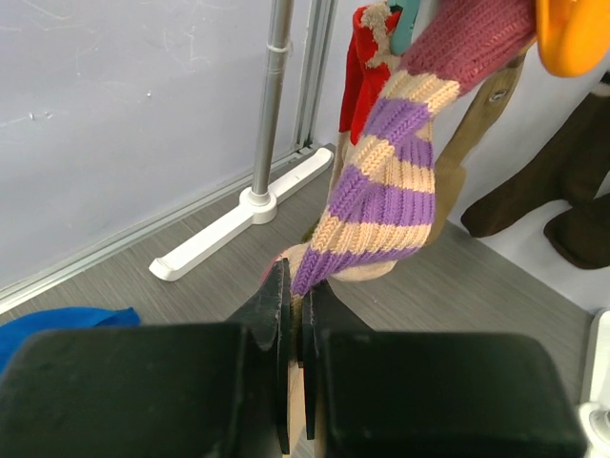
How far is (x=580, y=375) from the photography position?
0.468 metres

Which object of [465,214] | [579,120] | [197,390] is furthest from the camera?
[465,214]

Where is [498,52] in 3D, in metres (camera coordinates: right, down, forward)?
(0.049, -0.045, 0.095)

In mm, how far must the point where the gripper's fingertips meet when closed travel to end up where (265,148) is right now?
359

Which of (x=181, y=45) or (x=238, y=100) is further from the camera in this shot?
(x=238, y=100)

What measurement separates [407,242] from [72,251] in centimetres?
53.8

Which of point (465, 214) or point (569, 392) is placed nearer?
point (569, 392)

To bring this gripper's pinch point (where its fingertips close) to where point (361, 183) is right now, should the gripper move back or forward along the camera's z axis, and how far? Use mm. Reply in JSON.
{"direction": "back", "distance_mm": 49}

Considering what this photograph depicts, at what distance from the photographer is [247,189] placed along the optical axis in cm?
57.2

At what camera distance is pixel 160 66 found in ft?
1.517

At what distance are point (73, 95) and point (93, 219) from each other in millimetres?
183

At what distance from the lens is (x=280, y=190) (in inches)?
23.36

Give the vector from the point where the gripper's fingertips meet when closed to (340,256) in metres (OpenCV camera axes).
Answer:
(0.013, -0.010, -0.040)

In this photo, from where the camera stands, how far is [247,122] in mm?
636

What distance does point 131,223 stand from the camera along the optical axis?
573 millimetres

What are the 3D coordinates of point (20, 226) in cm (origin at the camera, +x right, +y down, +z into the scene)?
(-34.9, -0.2, 45.0)

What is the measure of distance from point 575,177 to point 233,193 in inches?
18.25

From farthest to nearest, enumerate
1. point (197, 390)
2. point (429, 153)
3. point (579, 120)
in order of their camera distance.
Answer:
point (579, 120) → point (429, 153) → point (197, 390)

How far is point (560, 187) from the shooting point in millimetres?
457

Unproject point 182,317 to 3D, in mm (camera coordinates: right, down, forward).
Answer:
(-147, 105, 442)

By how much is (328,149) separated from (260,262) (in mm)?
305

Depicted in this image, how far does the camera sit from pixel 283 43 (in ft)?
1.240

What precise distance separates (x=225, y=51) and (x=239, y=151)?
7.14 inches

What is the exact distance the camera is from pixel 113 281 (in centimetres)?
46.0

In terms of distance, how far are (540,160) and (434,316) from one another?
23.7 centimetres

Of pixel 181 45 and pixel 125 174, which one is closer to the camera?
pixel 181 45

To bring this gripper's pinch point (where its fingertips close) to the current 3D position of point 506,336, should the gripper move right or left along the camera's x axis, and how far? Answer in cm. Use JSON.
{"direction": "right", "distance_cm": 2.1}
